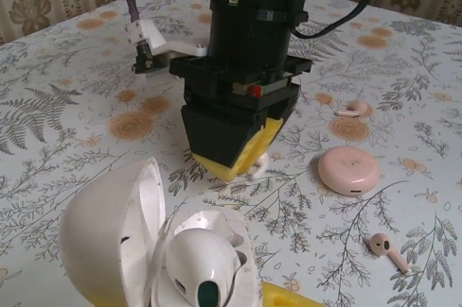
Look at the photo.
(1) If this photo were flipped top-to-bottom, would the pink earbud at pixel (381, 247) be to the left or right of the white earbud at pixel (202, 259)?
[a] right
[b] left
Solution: a
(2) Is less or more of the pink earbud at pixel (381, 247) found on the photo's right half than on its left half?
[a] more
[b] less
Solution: a
